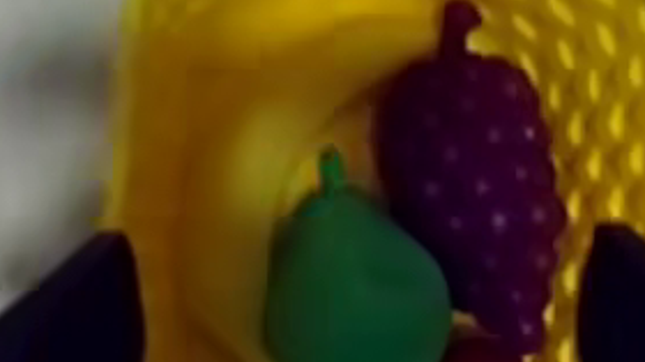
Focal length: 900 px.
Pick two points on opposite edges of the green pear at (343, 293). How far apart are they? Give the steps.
Real size ≈ 6.1 cm
Edge pixels: (272, 360), (408, 235)
Apparent size = sqrt((408 - 272)^2 + (360 - 235)^2) = 185 px
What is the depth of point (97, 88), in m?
0.323
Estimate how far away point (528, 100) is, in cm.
31.5
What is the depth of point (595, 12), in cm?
31.5
